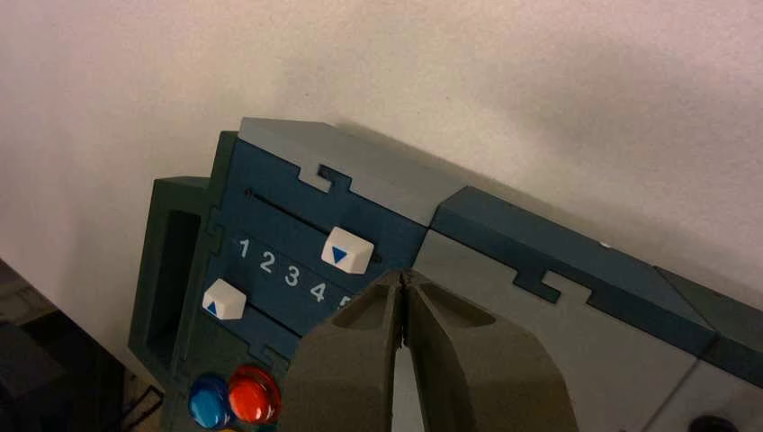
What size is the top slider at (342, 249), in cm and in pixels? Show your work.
Real span ≈ 2.0 cm
Edges: (326, 241), (368, 263)
Apparent span = √((368 − 326)² + (263 − 241)²) = 47 px
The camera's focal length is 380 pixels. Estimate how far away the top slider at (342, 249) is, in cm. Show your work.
Depth = focal length × real span / apparent span = 380 × 2.0 / 47 = 16.2 cm
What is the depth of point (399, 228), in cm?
15.4
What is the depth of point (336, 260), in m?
0.153
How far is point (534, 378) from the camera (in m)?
0.070
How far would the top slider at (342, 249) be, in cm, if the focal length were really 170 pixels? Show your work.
Depth = focal length × real span / apparent span = 170 × 2.0 / 47 = 7.2 cm
